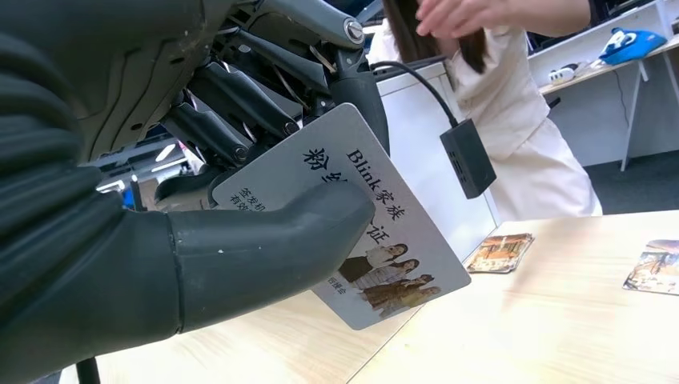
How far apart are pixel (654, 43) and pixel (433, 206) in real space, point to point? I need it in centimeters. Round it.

215 cm.

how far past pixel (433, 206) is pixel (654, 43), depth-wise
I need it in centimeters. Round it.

133 cm.

